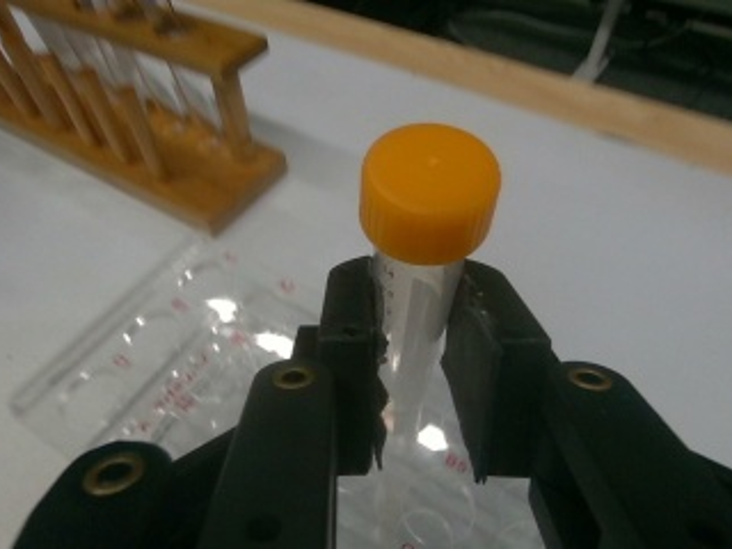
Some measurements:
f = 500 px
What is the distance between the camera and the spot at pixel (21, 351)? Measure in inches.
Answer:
From where the picture was taken, the spot at pixel (21, 351) is about 9.0 inches away.
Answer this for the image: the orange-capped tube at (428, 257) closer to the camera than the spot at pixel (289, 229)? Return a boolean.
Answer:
True
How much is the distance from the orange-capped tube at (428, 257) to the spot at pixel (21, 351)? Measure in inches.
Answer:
The 3D distance between the orange-capped tube at (428, 257) and the spot at pixel (21, 351) comes to 9.4 inches.
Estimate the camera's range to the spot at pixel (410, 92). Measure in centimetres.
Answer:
The distance from the camera to the spot at pixel (410, 92) is 36.7 centimetres.
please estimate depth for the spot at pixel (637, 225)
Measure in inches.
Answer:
In camera coordinates, the spot at pixel (637, 225) has a depth of 11.0 inches.
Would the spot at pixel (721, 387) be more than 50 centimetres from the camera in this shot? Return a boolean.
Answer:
False
